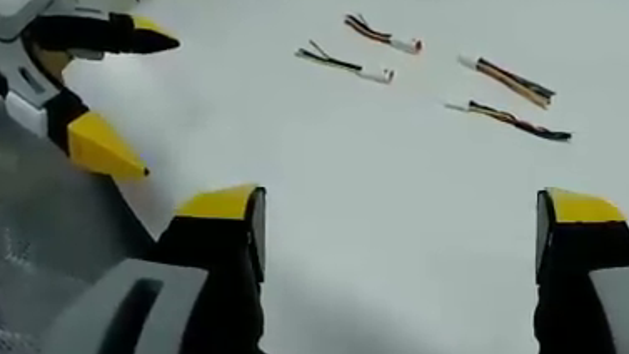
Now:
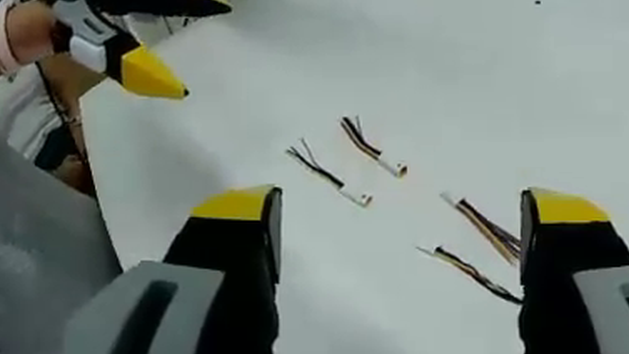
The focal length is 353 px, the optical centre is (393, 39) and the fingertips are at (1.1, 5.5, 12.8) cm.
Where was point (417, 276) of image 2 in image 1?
[450, 131]
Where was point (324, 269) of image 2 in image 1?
[358, 145]
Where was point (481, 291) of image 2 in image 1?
[519, 133]
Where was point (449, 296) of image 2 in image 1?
[486, 144]
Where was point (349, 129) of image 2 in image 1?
[355, 24]
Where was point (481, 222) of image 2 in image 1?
[505, 76]
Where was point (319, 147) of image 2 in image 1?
[329, 43]
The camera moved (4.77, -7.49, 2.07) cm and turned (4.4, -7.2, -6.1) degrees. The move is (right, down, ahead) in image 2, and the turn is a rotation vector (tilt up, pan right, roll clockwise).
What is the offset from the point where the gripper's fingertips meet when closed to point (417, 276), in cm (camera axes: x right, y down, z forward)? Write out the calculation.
In image 1: (450, 131)
Lens distortion: too large to triangulate
Estimated depth ≈ 20.1 cm
Right of the camera ≈ 1.7 cm
Down from the camera ≈ 16.2 cm
From the fingertips = (right, down, depth) - fingertips = (1.7, 16.2, 20.1) - (1.1, 5.5, 12.8) = (0.6, 10.7, 7.3) cm
Between the fingers? no
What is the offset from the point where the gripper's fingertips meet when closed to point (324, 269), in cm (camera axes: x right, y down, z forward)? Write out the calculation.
In image 1: (358, 145)
Lens distortion: too large to triangulate
Estimated depth ≈ 21.0 cm
Right of the camera ≈ -4.9 cm
Down from the camera ≈ 16.5 cm
From the fingertips = (right, down, depth) - fingertips = (-4.9, 16.5, 21.0) - (1.1, 5.5, 12.8) = (-6.0, 11.0, 8.2) cm
Between the fingers? no
